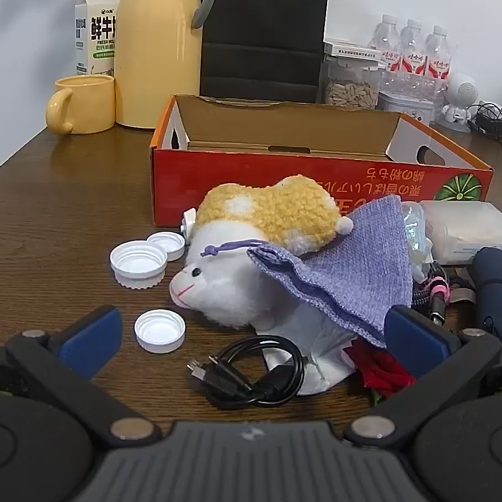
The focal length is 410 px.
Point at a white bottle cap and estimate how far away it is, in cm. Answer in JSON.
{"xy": [160, 330], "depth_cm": 23.4}
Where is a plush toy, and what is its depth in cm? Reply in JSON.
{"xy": [294, 213], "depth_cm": 27.7}
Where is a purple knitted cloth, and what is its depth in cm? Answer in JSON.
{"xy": [340, 290], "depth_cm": 20.6}
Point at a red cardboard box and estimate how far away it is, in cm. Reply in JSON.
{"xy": [230, 140], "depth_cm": 55.1}
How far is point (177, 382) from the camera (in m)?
0.206
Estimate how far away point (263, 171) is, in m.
0.333
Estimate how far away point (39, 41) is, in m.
0.757
